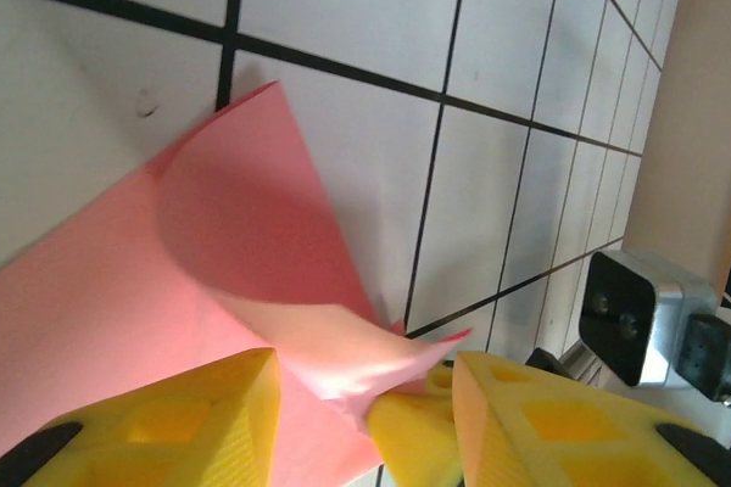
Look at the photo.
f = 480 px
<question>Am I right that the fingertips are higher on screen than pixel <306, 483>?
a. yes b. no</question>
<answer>a</answer>
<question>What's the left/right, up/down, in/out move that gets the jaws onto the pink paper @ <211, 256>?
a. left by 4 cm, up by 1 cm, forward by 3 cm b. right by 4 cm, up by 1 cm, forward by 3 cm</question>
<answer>a</answer>
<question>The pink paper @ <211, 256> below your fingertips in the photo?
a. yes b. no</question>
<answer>b</answer>
